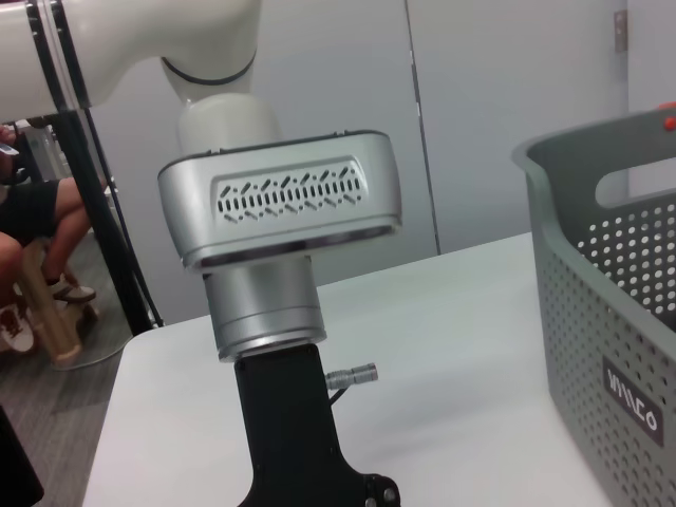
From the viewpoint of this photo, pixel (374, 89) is 73.9 cm away.
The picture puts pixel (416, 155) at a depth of 77.3 cm.
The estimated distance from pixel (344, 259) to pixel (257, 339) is 51.6 cm.
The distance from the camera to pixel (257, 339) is 31.1 cm.
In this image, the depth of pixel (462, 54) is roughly 72.8 cm.
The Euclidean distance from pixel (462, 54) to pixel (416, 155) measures 12.5 cm.
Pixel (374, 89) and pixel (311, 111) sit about 7.7 cm from each other.
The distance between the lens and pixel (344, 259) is 82.4 cm.
